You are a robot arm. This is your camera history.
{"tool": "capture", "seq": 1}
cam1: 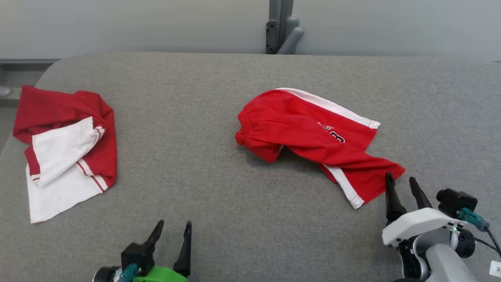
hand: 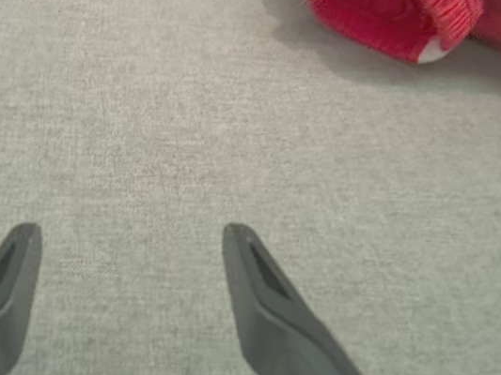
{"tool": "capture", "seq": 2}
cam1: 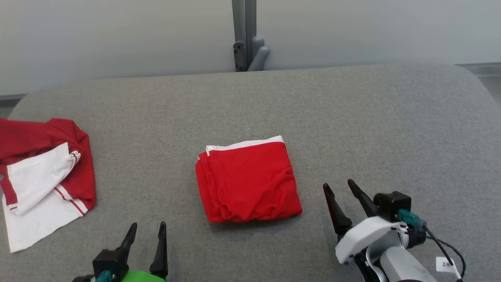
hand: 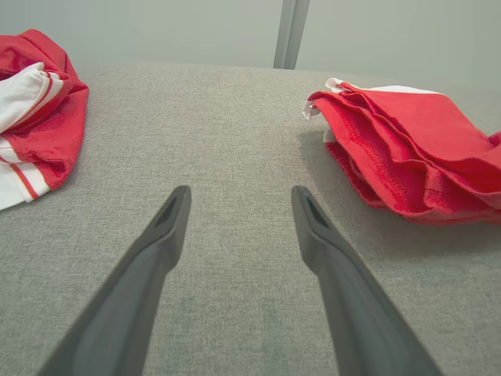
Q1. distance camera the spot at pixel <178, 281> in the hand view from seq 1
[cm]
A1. Estimated at 14.9 centimeters.

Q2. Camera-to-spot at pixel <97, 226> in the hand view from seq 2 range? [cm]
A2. The spot at pixel <97, 226> in the hand view from seq 2 sits about 16.6 centimeters away.

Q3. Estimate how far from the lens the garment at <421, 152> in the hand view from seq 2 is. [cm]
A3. Estimated at 15.4 centimeters.

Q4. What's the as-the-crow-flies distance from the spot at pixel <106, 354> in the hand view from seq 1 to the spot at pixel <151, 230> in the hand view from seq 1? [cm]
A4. Just about 4.6 centimeters.

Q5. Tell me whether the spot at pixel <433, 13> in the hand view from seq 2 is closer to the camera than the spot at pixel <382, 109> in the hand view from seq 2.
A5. Nope.

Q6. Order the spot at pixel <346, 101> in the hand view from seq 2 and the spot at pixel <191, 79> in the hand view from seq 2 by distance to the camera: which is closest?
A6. The spot at pixel <346, 101> in the hand view from seq 2 is closer.

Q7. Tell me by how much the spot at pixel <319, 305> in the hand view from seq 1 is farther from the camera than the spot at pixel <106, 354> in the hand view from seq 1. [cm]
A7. The spot at pixel <319, 305> in the hand view from seq 1 is farther by 3.2 centimeters.

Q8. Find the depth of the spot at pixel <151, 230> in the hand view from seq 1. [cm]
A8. That's 15.7 centimeters.

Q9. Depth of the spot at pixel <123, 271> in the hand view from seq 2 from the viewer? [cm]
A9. Looks like 6.5 centimeters.

